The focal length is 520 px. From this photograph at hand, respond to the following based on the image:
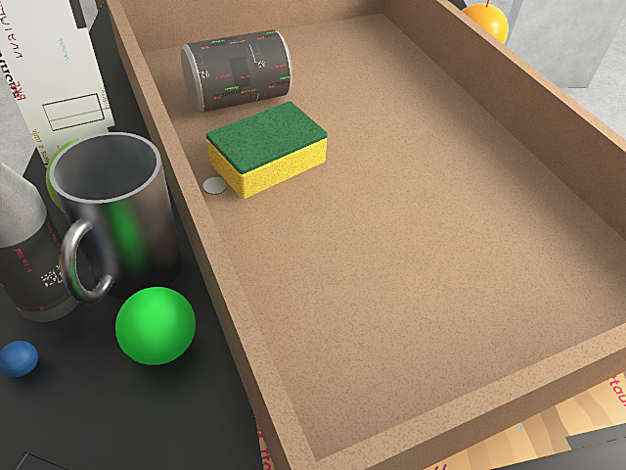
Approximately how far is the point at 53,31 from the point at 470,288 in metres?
0.404

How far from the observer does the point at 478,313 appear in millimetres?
432

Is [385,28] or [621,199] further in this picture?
[385,28]

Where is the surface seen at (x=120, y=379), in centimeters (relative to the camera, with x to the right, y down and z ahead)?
(-14.3, 10.7, 38.2)

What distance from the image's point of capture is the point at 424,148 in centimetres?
57.3

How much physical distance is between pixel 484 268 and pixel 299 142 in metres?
0.211

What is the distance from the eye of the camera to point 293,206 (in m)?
0.503

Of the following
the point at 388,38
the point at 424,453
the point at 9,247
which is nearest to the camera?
the point at 424,453

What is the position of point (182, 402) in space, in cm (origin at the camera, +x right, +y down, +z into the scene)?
(-9.5, 12.2, 37.3)

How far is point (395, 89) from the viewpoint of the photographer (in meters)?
0.646

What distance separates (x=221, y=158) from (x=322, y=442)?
27.8cm

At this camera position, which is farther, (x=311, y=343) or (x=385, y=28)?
(x=385, y=28)

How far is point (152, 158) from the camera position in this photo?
0.393 metres

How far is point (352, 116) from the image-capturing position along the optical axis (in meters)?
0.605

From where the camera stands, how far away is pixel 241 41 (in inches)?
21.98

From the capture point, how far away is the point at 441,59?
2.228 ft

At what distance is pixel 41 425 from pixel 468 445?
295mm

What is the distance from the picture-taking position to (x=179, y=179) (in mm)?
415

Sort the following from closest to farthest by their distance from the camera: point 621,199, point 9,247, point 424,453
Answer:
point 424,453 < point 9,247 < point 621,199

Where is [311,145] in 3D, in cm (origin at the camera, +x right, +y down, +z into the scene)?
(-0.1, -9.0, 51.5)

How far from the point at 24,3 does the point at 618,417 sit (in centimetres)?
54.0

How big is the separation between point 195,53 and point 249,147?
13.0cm
